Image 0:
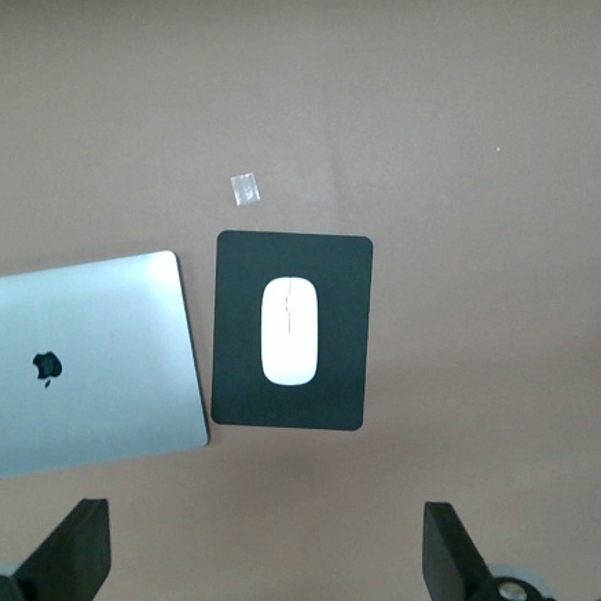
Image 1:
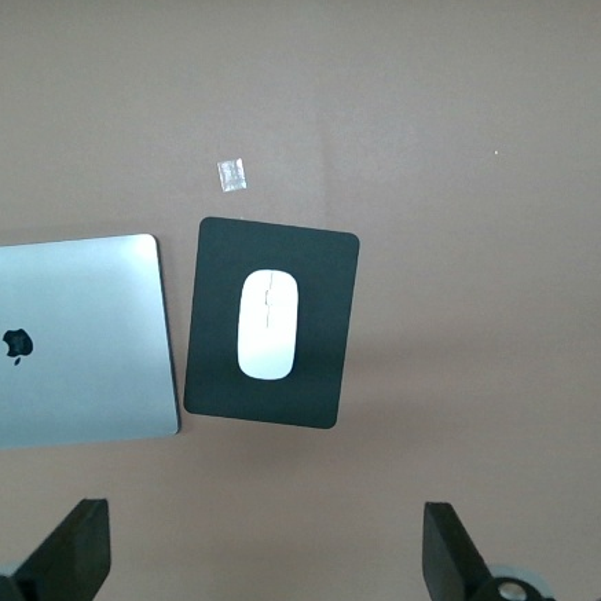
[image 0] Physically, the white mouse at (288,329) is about 114 millimetres in length.
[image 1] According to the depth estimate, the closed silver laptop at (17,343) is 545 millimetres from the camera.
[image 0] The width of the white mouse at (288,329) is 58 millimetres.
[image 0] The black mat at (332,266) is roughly 161 millimetres across.
